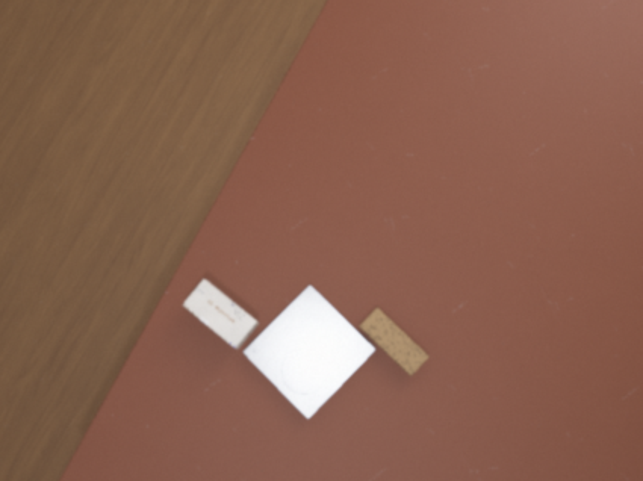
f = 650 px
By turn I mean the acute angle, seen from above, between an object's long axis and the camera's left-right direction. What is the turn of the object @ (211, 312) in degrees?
39
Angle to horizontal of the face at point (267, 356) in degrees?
0
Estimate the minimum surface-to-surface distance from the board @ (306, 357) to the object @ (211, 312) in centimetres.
0.7
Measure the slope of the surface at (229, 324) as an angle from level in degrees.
0
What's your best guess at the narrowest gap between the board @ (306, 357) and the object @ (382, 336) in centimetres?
0.6
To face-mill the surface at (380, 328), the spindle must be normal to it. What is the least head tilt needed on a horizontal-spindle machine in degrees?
89
